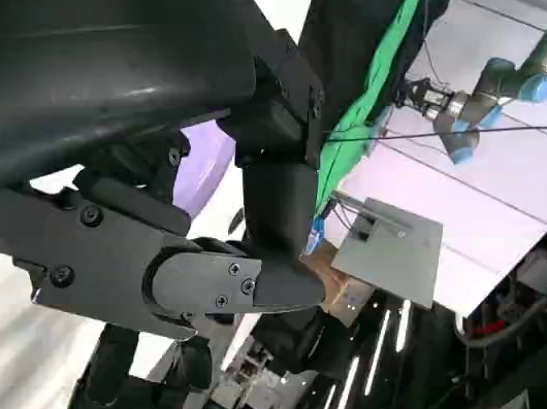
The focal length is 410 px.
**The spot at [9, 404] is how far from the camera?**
0.34 metres

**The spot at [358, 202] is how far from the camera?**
1.66 metres

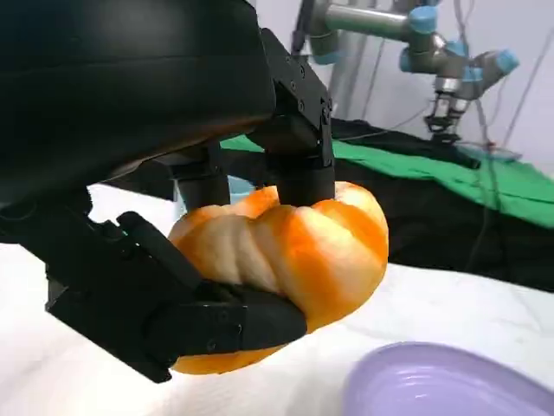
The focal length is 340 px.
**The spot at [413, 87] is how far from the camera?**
1.84 metres

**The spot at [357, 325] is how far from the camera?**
0.33 metres

